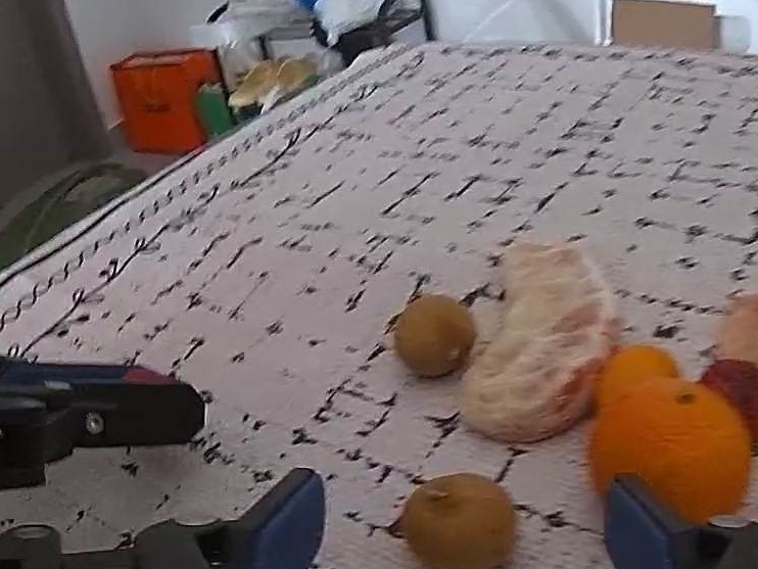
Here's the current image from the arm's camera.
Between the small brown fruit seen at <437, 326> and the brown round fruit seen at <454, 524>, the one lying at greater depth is the small brown fruit.
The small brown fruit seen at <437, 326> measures 0.026 meters across.
